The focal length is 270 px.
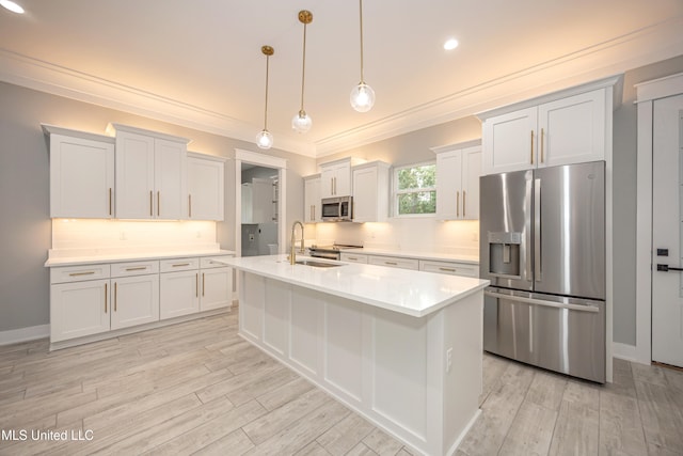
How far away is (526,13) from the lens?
228cm

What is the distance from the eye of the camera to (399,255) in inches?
148

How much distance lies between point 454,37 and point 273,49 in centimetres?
179

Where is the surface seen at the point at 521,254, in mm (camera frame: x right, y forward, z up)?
(1703, 2568, -253)

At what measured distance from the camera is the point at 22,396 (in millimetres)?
2051

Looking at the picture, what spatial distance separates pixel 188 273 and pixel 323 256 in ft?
7.04

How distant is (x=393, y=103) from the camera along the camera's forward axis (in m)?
3.99

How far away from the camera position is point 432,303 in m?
1.32

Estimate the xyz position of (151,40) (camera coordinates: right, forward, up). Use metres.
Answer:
(-1.85, 2.64, 1.83)

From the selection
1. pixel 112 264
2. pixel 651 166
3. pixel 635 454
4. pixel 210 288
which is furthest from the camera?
pixel 210 288

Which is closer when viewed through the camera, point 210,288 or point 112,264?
point 112,264

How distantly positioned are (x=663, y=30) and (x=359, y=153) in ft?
12.5

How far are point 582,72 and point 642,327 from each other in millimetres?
2629

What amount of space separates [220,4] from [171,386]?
10.3 ft

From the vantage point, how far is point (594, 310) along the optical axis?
223 cm

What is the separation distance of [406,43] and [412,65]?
0.41m

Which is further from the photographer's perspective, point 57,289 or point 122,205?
point 122,205

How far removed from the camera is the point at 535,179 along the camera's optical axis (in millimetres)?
2502

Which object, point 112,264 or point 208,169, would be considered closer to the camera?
point 112,264

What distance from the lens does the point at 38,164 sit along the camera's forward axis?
3.12 m

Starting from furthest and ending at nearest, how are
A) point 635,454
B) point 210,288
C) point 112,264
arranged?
point 210,288
point 112,264
point 635,454

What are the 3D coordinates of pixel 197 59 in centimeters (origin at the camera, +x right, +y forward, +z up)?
(-157, 296, 184)

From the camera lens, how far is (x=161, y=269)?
348 centimetres
